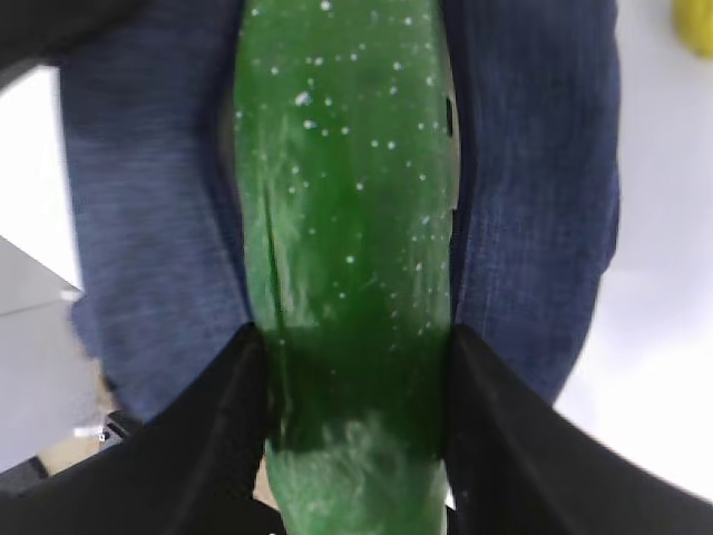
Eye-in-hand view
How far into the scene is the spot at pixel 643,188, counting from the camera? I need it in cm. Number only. 28.5
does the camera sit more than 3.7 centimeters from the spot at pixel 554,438 Yes
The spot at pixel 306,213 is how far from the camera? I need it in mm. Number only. 98
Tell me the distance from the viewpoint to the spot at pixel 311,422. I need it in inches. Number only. 4.2
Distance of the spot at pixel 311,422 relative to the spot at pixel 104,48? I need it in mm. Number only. 96
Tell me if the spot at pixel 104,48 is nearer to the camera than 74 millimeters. No
